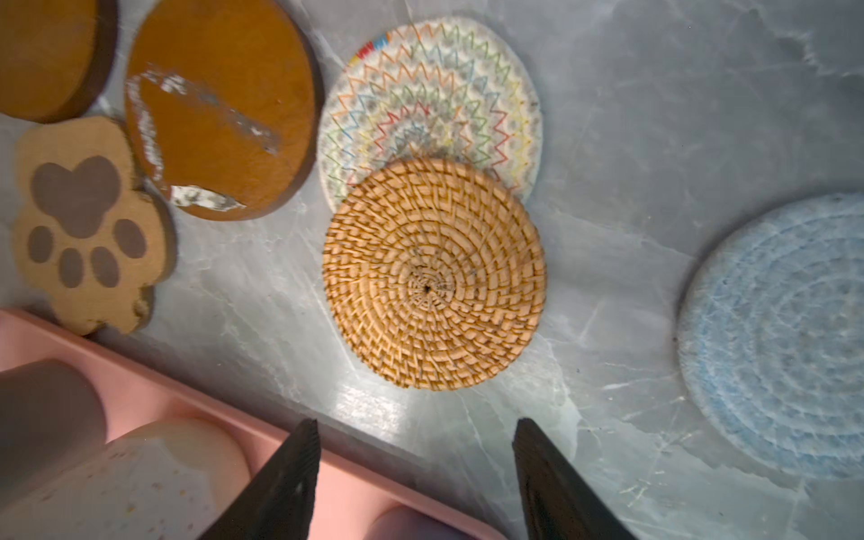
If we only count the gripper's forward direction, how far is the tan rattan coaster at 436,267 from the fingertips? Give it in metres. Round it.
roughly 0.07 m
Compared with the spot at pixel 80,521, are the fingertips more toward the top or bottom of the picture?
top
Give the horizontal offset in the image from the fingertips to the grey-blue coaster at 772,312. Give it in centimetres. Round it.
14 cm to the right
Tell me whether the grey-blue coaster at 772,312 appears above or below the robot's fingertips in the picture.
above
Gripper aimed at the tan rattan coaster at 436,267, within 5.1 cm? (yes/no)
yes
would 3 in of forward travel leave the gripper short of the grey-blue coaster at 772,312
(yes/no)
no
